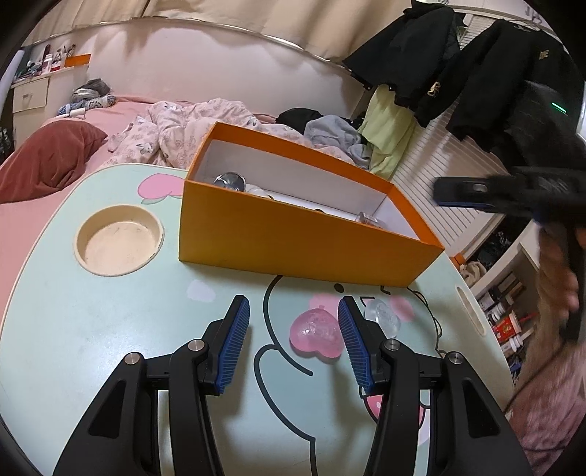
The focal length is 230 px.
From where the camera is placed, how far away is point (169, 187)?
0.680 ft

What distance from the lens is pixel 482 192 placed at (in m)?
0.11

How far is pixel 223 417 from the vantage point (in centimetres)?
8.9

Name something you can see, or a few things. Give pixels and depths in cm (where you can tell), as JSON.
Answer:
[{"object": "orange box", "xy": [293, 238], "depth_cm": 15.7}, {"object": "dark red pillow", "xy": [51, 161]}, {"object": "mint table", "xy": [92, 330]}]

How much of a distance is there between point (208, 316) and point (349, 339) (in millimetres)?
87

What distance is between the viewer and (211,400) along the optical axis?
94 millimetres

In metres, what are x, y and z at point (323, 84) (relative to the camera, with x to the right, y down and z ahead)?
(0.200, -1.033, 1.171)

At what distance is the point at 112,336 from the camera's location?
0.09 metres

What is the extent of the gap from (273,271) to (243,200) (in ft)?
0.23

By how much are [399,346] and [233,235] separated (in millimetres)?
117

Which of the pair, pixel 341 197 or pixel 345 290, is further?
pixel 341 197

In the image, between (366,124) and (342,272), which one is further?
(366,124)

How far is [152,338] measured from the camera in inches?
4.11

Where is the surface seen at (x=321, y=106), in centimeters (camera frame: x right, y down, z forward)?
(19.2, -92.2, 128.6)

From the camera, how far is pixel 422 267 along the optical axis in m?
0.21

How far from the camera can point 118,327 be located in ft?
0.32

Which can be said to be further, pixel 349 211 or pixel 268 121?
pixel 268 121

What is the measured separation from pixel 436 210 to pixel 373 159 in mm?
442
